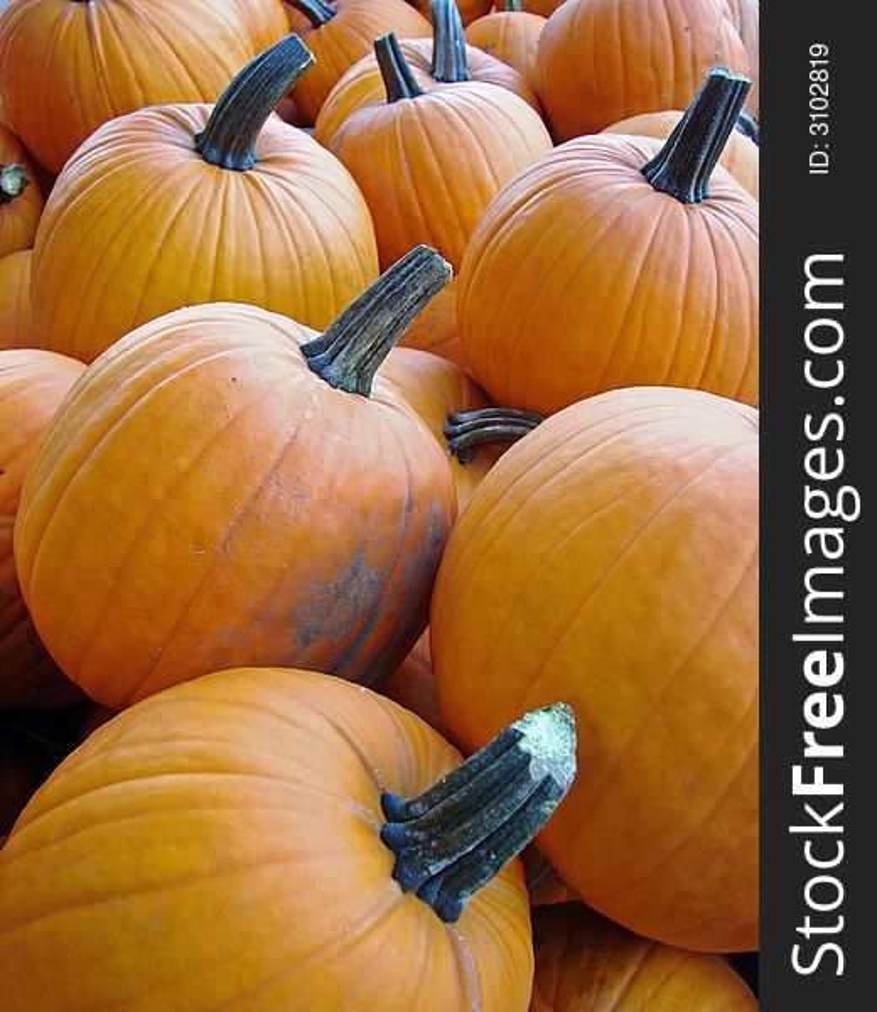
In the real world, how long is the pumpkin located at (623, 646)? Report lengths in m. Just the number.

0.251

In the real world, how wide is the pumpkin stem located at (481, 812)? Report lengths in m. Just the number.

0.045

